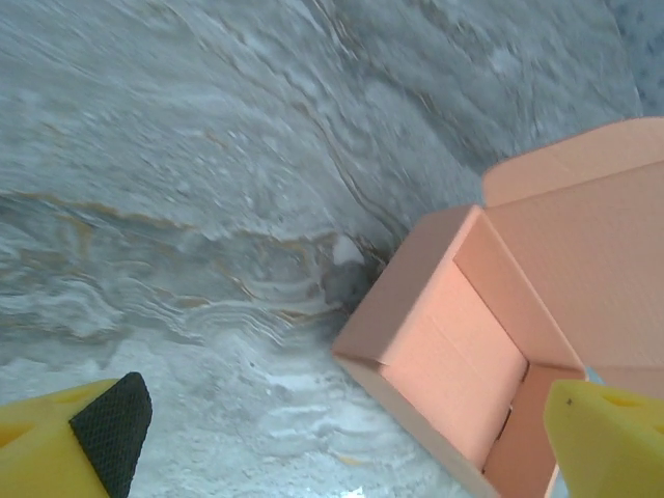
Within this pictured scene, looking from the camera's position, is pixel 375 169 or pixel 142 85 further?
pixel 375 169

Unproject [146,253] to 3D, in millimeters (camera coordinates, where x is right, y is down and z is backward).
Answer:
(-85, 2, -180)

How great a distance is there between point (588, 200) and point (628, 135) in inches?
1.39

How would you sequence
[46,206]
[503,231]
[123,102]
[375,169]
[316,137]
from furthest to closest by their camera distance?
[375,169]
[316,137]
[503,231]
[123,102]
[46,206]

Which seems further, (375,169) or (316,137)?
(375,169)

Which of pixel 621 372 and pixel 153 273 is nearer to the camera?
pixel 153 273

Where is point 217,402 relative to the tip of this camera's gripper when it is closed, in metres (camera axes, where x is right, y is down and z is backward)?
(-0.055, 0.034, -0.090)

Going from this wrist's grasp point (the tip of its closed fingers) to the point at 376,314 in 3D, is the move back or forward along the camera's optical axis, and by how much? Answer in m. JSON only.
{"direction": "forward", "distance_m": 0.102}

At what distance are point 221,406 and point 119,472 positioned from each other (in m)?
0.103

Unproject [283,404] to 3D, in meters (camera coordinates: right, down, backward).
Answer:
(-0.026, 0.076, -0.200)

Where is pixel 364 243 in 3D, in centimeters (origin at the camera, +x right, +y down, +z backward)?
(1.7, -0.4, -25.0)

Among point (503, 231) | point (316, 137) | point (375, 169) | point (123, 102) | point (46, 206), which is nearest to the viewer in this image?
point (46, 206)

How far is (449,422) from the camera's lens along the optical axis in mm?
244

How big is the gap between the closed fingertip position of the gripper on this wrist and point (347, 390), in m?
0.135

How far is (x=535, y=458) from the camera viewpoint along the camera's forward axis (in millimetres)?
243

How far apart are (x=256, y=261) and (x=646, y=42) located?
0.762 meters

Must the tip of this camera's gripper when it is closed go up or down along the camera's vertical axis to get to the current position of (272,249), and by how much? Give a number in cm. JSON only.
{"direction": "up", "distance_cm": 3.5}

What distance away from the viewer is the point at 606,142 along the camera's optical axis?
0.519ft

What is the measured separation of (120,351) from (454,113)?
0.960 ft

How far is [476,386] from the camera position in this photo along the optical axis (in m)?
0.258

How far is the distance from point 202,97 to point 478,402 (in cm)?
24.4

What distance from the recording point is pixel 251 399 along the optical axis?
0.629ft

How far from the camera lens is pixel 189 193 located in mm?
197

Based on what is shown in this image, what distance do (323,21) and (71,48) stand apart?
0.157 m

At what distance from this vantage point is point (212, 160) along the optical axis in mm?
207

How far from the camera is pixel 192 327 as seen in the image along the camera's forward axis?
0.184 metres

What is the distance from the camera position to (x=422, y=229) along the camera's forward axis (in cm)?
22.9
